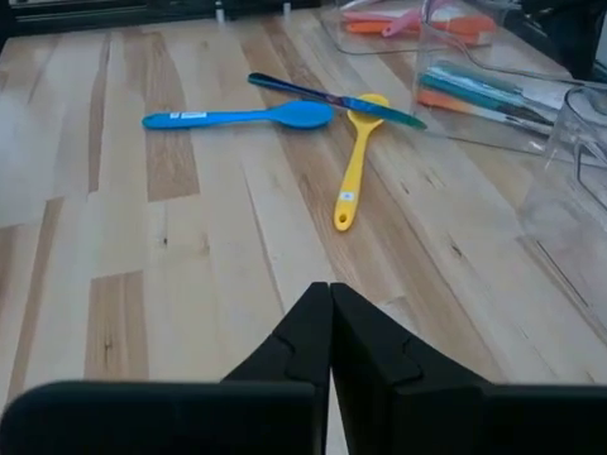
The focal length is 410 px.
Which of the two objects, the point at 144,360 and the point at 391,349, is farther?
the point at 144,360

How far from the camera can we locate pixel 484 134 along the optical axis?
441mm

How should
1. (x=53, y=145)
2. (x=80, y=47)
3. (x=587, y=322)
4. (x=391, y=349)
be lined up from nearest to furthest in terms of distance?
(x=391, y=349) < (x=587, y=322) < (x=53, y=145) < (x=80, y=47)

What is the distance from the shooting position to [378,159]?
409 millimetres

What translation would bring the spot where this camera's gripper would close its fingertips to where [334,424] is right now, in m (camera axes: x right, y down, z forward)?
(0.011, 0.095, 0.130)

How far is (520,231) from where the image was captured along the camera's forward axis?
348 millimetres

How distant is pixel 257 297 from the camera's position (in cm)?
29.6

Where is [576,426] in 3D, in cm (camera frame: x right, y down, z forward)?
(2.3, 1.7, 3.5)

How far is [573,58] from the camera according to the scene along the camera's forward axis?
1.348 ft

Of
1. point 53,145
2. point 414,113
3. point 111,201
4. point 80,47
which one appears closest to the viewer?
point 111,201

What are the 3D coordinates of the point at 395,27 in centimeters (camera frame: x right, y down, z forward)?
(12.9, -28.4, 58.7)

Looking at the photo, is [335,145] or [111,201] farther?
[335,145]

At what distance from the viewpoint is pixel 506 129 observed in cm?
44.9

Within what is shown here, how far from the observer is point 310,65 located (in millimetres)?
538

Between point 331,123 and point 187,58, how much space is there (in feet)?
0.778

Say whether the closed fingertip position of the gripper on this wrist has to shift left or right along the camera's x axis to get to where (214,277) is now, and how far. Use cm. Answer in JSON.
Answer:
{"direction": "left", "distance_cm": 7.4}

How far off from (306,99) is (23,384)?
0.379 m

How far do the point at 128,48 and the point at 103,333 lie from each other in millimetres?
445

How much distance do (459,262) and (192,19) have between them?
552 mm

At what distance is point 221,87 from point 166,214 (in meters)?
0.215

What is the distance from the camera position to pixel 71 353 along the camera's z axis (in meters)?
0.262

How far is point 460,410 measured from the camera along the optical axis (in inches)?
1.57

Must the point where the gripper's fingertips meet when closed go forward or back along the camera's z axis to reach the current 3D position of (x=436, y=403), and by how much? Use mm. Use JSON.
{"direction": "back", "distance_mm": 63}

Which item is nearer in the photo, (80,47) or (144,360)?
(144,360)

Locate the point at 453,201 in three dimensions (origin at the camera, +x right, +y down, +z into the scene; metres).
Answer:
(0.133, -0.023, 0.370)

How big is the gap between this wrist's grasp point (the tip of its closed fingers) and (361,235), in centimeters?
23.4

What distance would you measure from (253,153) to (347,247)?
146mm
